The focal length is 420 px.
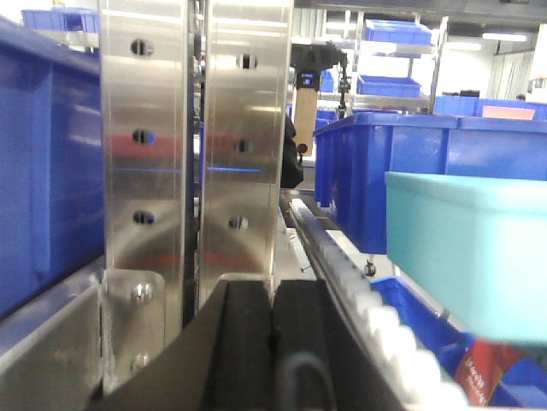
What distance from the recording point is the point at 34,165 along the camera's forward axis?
0.264 m

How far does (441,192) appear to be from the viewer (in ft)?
1.109

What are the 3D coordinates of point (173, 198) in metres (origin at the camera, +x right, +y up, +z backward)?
(-0.054, -0.007, -0.253)

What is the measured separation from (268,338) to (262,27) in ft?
0.626

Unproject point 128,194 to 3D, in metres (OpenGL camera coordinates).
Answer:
(-0.082, -0.005, -0.259)

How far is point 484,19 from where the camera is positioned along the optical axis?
0.788 metres

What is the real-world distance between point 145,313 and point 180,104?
0.135m

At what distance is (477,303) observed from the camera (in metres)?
0.297

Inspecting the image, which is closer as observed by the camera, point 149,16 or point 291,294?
point 291,294

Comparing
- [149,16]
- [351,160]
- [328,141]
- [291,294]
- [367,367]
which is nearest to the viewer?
[367,367]

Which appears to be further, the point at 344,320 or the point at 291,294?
the point at 344,320

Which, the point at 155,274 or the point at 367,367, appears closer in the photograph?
the point at 367,367

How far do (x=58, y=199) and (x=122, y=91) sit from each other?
8.8 cm

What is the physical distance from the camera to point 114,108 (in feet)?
0.814

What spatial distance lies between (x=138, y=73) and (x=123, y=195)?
7.4cm

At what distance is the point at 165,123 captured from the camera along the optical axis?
243 mm

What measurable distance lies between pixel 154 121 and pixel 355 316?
22.5 centimetres

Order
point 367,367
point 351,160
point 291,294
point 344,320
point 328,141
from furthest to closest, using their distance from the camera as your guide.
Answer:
point 328,141
point 351,160
point 344,320
point 291,294
point 367,367

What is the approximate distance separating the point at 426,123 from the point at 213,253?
1.093ft

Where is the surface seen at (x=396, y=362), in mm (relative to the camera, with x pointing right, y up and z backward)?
(90, -119, -288)

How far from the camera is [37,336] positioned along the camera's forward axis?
0.735ft

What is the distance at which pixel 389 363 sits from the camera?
0.953 ft

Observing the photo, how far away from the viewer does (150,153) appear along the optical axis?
0.249m
